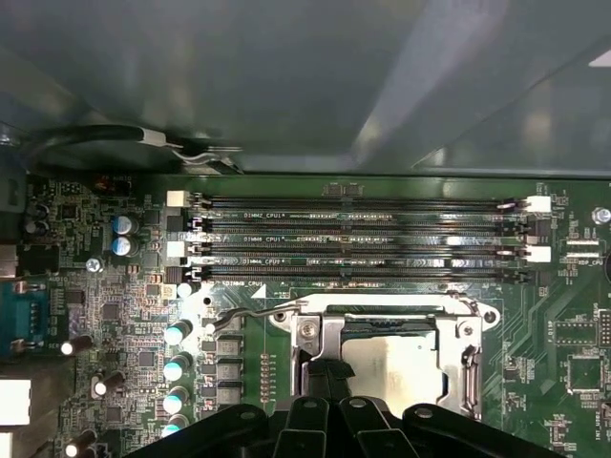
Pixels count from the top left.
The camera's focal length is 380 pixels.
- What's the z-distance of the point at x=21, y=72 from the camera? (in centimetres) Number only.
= 8.1
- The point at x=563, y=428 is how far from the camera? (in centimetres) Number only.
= 16.9
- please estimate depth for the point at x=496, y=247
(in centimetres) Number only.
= 16.6
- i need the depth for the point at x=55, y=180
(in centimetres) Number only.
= 16.7
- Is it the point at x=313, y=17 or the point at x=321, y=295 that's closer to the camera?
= point at x=313, y=17
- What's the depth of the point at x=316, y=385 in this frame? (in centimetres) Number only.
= 15.0
